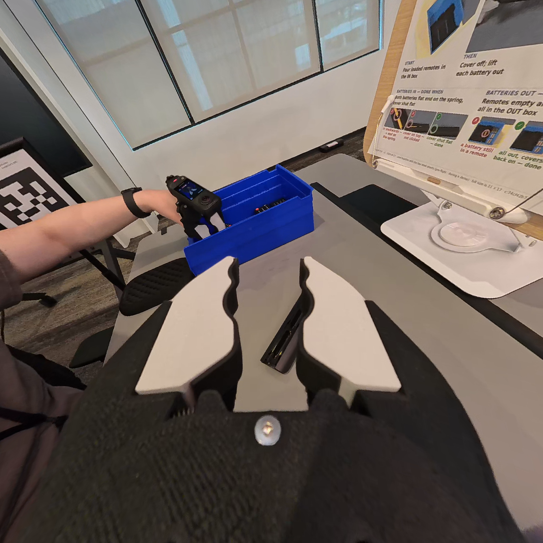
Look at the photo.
The z-distance from the camera to the point at (x=374, y=281) is 15 inches.
Measured from the camera, the closer of the grey table near (x=396, y=293) and the point at (x=531, y=97) is the point at (x=531, y=97).
The distance from the camera to the bin near (x=252, y=232) comes out to 18 inches.
In camera coordinates, the point at (x=357, y=147) has a depth of 106 inches.
